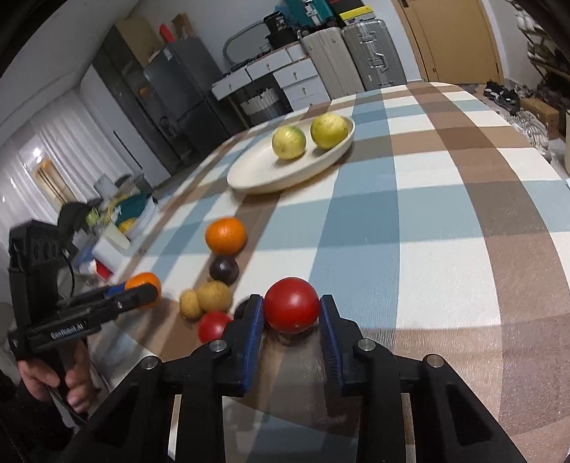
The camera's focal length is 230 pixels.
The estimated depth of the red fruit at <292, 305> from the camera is 113 millimeters.
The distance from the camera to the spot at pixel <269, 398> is 113 millimeters.
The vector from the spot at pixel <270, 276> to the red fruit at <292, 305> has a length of 75 millimeters.
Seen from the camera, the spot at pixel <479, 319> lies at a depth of 87 millimeters.
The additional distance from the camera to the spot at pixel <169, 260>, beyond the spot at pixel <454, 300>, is 192 millimeters.
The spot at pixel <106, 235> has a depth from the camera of 647 millimeters.
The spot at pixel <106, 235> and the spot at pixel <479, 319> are 934 millimeters apart.
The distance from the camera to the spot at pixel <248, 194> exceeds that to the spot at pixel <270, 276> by 131 millimeters.
